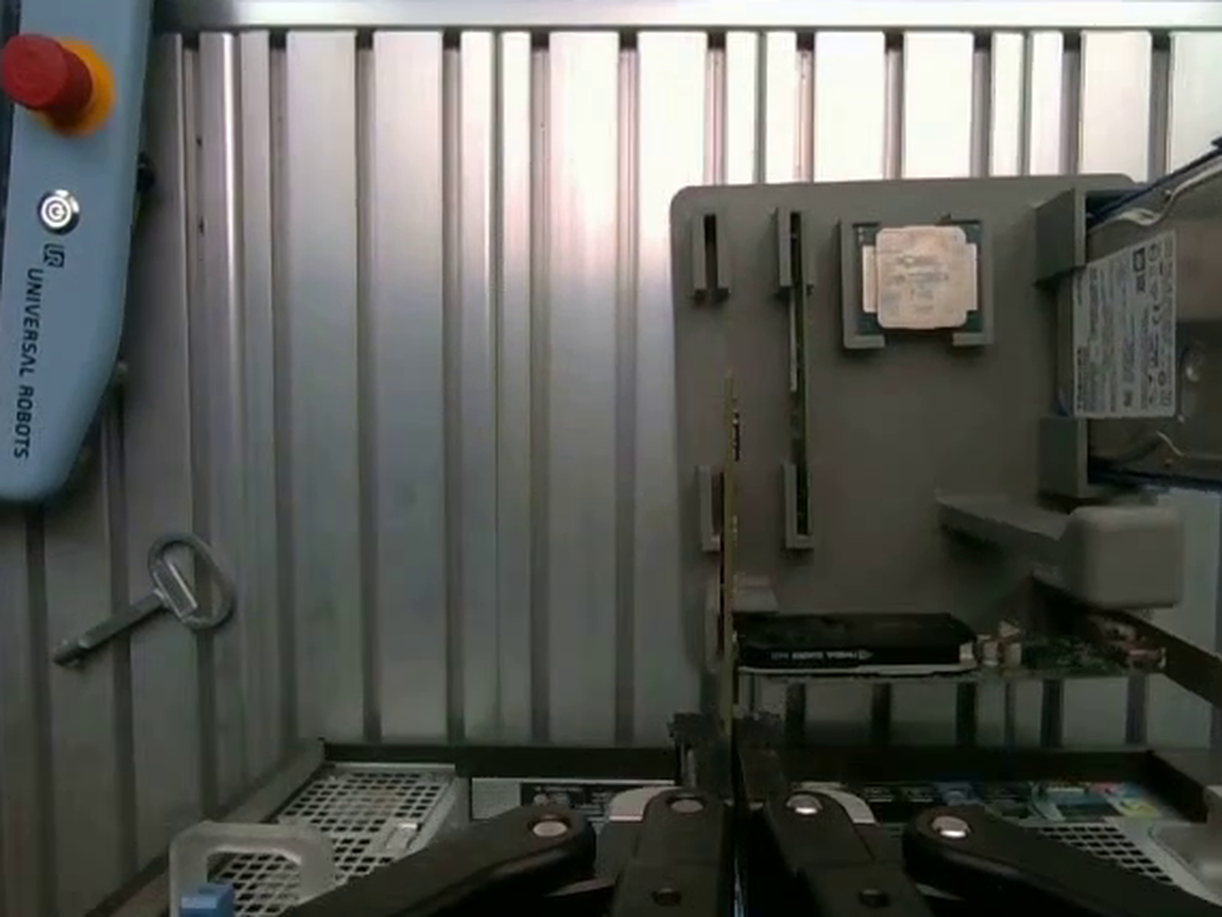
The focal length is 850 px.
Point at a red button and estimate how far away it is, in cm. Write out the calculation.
Location: (43, 78)
Edges: (30, 107), (61, 46)
Size in the image = √((61 − 30)² + (107 − 46)²) = 68 px
Actual size ≈ 2.6 cm
Depth = focal length × actual size / size in the image = 850 × 2.6 / 68 = 32.5 cm
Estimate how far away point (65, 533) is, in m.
0.383
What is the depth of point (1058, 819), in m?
0.334
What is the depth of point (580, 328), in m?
0.377
